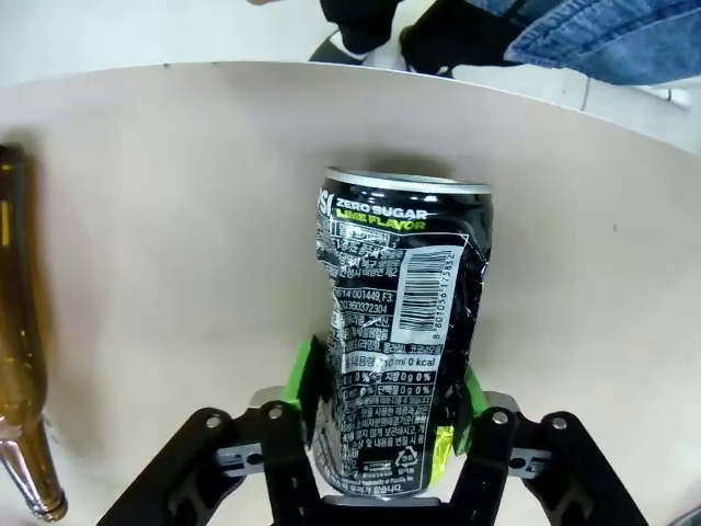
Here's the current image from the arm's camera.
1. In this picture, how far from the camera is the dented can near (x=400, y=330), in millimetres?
105
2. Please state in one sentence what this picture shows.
The picture shows a gripper at a dented black beverage can on a pale surface, with a brown bottle lying to the left.
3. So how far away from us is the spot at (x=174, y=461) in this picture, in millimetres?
87
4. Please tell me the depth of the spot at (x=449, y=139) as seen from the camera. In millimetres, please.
132
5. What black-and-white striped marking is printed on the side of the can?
A barcode
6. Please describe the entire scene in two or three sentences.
A black gripper with green inner parts is positioned around a crumpled, dark zero-sugar, lime-flavor drink can on a pale, curved-edged surface. A brown glass bottle lies at the left edge of the view. Beyond the surface, a light tiled floor, dark clothing or footwear and blue denim are partly visible.
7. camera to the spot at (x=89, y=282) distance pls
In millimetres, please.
131
